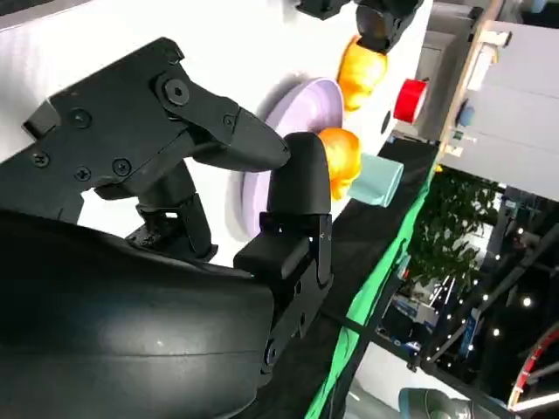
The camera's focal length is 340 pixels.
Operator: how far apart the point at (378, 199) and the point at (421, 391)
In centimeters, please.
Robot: roughly 116 cm
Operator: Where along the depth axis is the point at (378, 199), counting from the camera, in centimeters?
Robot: roughly 55 cm
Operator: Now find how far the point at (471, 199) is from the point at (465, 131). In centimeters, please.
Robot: roughly 190 cm
